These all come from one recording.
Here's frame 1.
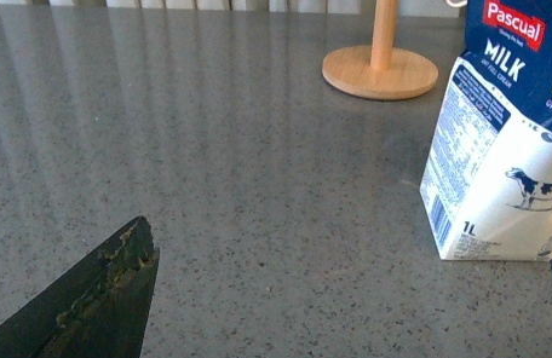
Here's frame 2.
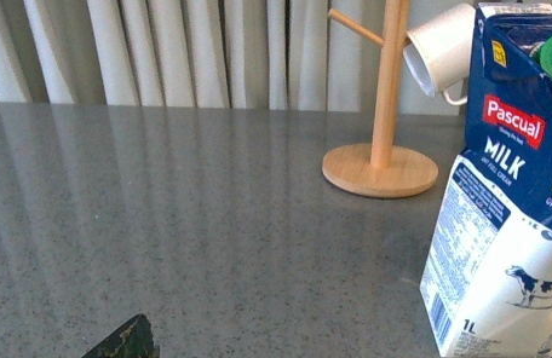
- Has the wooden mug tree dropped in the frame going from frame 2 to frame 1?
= no
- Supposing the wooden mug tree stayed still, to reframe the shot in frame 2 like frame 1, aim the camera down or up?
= down
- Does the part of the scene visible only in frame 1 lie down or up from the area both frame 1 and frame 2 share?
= down
